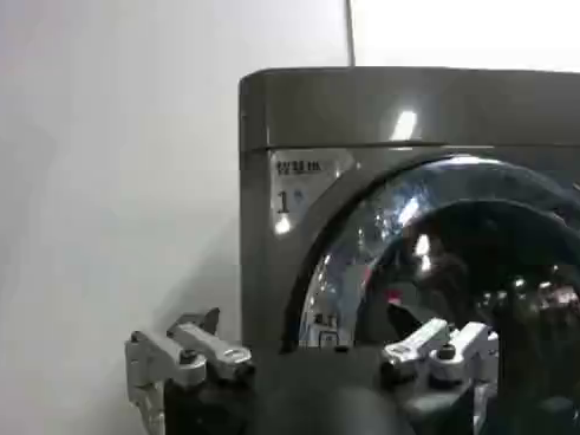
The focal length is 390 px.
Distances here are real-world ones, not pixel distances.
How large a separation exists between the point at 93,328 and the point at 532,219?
1.241 metres

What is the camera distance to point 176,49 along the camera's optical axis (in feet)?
4.808

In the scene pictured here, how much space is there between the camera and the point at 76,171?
134.2 cm

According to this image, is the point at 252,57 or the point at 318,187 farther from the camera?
the point at 252,57

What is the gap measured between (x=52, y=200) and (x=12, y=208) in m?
0.133

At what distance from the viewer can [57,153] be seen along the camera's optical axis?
4.434ft

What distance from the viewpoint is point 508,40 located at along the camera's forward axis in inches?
62.14

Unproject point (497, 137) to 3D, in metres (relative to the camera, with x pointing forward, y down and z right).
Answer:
(0.601, -0.123, 0.321)

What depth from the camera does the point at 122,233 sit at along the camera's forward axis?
4.297ft

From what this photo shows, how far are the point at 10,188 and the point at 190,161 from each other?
0.617 metres

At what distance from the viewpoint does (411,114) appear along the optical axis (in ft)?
1.923

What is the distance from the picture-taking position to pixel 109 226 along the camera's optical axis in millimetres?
1312

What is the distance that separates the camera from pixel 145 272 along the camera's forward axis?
1288 mm

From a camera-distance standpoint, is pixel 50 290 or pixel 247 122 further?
pixel 50 290

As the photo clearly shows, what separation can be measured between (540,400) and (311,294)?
40.4cm

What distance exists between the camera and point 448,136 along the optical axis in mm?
585

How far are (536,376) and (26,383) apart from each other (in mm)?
1359

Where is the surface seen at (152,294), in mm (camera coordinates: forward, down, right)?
(1275, 254, -450)

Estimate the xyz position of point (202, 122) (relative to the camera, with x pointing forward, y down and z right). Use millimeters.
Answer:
(1415, -346, -318)

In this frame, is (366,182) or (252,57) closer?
(366,182)

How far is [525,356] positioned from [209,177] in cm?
106.9
